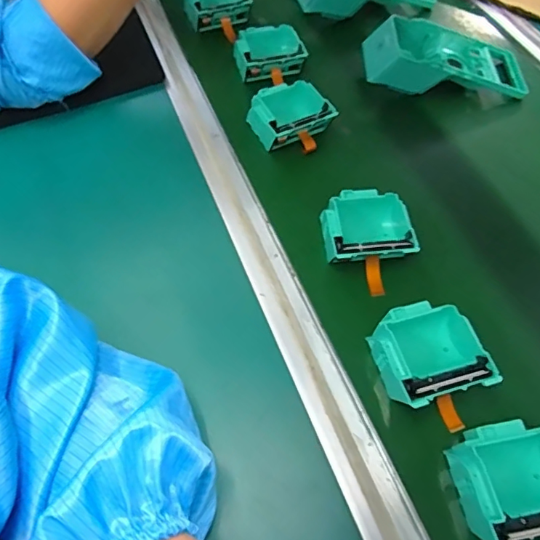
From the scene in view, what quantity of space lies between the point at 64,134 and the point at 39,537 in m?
0.427

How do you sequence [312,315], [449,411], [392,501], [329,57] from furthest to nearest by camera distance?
[329,57] → [312,315] → [449,411] → [392,501]

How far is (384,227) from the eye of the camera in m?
0.445

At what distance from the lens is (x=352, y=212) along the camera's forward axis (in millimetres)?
445

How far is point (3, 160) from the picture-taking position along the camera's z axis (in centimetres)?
53.1

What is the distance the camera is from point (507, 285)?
44.3 cm

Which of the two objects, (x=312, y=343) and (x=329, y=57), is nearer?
(x=312, y=343)

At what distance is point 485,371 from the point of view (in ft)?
1.184

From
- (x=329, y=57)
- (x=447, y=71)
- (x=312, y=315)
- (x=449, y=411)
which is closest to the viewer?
(x=449, y=411)

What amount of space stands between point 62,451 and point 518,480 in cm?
30.4

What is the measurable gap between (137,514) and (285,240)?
0.285 metres

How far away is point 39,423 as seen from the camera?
28.1cm

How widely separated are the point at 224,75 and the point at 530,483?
1.741ft

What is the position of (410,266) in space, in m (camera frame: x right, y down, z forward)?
(0.128, -0.003, 0.443)

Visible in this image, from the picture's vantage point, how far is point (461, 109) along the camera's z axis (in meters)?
0.572

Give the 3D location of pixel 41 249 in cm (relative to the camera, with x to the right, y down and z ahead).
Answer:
(-23.5, -2.1, 50.1)

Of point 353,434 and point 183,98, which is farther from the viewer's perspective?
point 183,98

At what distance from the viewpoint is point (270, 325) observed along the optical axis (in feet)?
1.349

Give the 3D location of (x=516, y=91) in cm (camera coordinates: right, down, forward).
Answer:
(28.6, -20.7, 56.6)

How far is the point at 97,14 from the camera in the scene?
480 millimetres

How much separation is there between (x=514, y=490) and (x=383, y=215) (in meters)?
0.239

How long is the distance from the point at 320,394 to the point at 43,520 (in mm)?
208
